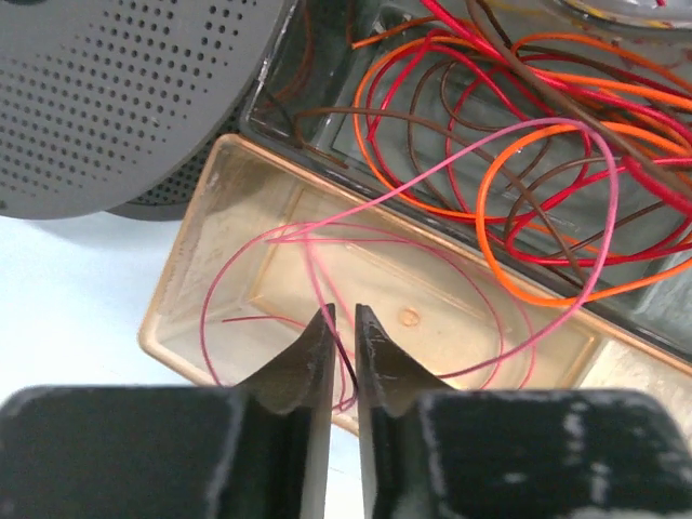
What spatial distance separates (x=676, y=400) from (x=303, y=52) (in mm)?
194

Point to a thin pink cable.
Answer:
[430, 170]

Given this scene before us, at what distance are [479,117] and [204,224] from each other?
11.4 centimetres

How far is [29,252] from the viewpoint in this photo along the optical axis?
228mm

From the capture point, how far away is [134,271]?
0.708 feet

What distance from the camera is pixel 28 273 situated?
0.754ft

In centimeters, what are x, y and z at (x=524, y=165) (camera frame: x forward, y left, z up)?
(16.8, -7.0, 3.8)

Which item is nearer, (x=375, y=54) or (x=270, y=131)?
(x=270, y=131)

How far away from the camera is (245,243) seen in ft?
0.590

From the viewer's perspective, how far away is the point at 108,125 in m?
0.134

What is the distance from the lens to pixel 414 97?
0.169 metres

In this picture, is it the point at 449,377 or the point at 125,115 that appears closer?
the point at 125,115

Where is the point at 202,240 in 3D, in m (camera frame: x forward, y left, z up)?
(0.149, 0.052, 0.008)

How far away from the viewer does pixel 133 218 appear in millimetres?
208

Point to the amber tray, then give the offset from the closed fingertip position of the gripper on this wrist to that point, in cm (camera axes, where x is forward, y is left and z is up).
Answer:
(183, 303), offset (0.3, 5.8, 0.3)

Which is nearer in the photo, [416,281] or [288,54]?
[288,54]

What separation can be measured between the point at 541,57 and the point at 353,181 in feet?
0.293

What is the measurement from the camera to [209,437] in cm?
3.2

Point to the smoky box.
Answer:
[323, 119]

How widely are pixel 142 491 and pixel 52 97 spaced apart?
15.4 centimetres
